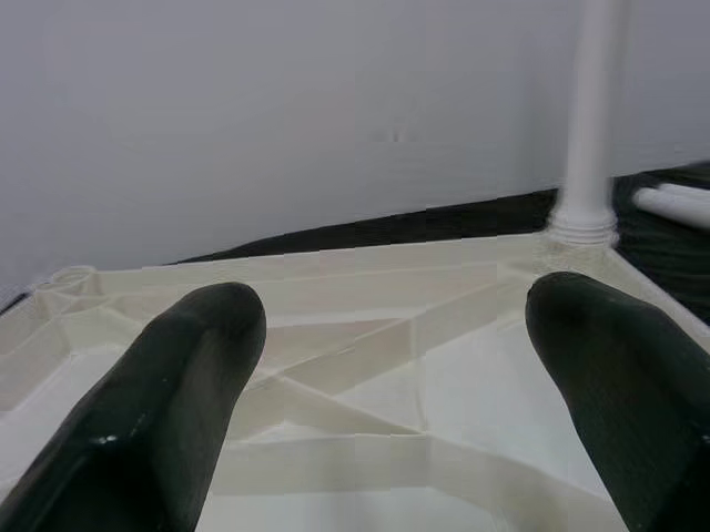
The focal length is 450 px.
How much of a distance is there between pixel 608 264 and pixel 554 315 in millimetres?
269

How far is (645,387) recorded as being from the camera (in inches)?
2.55

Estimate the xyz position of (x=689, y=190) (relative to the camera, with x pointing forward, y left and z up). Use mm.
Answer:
(464, -351, 76)

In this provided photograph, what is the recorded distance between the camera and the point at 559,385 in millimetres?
92

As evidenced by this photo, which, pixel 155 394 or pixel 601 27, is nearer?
pixel 155 394

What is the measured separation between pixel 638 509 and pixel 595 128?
1.019ft

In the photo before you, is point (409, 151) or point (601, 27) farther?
point (409, 151)

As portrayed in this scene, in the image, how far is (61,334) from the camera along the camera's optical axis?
346 millimetres

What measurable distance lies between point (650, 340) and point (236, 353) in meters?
0.071

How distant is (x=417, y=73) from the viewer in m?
0.488

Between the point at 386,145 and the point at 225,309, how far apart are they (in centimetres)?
45.2

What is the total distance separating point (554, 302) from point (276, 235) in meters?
0.446

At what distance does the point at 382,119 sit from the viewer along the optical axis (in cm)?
49.8

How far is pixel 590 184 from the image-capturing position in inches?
12.76

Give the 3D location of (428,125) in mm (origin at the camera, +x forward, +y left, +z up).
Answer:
(512, -81, 158)

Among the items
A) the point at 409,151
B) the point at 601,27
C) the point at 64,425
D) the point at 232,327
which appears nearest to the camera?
the point at 64,425

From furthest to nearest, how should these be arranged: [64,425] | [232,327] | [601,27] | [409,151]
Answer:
[409,151]
[601,27]
[232,327]
[64,425]

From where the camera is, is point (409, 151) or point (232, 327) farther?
point (409, 151)

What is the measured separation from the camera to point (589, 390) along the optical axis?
0.260ft

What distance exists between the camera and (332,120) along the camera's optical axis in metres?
0.487

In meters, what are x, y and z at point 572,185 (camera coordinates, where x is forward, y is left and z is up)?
(0.333, -0.162, 0.058)

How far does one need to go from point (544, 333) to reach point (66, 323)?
0.380 metres

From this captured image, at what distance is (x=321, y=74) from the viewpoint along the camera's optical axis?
468 mm
